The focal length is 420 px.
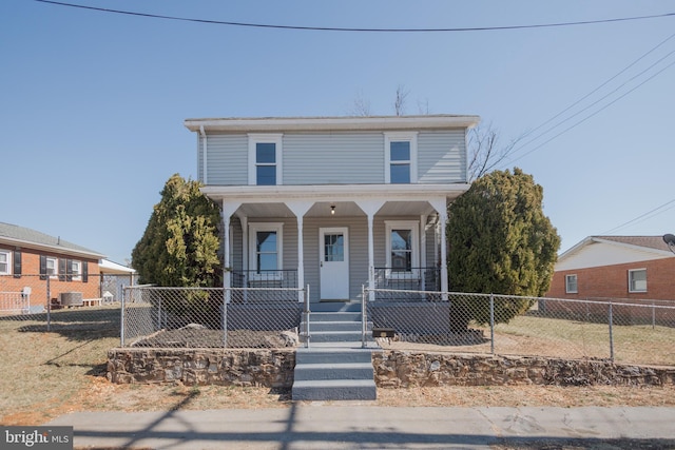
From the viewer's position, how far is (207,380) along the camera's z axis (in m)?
7.09

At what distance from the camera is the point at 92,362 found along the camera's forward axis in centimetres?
752

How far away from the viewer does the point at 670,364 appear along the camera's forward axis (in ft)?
24.7

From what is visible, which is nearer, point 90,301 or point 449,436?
point 449,436

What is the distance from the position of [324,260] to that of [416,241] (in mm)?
2732

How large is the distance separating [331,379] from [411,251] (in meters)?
6.24

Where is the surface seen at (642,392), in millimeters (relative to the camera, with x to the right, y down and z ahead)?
(4944, 2715, 6797)

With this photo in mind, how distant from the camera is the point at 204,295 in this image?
9.53 metres

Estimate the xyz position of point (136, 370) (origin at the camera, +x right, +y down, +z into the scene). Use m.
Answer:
(-3.41, 2.47, 7.13)

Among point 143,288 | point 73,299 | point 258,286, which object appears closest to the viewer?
point 143,288

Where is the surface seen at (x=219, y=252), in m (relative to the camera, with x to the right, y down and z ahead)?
(-3.16, 0.74, 11.27)

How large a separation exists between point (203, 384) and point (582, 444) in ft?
18.3

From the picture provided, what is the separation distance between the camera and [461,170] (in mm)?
12516

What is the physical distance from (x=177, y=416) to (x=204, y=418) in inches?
15.4

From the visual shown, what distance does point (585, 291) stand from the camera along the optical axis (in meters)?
21.9

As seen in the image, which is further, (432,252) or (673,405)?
(432,252)

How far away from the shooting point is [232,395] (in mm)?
6582

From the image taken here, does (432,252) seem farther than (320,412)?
Yes

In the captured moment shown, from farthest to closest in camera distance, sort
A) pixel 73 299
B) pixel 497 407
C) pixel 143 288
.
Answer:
pixel 73 299 > pixel 143 288 > pixel 497 407

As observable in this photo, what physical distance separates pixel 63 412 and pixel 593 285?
895 inches

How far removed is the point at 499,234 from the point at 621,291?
13.8 m

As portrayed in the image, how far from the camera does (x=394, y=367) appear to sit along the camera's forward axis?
7.10 meters

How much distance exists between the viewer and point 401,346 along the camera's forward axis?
7938 millimetres
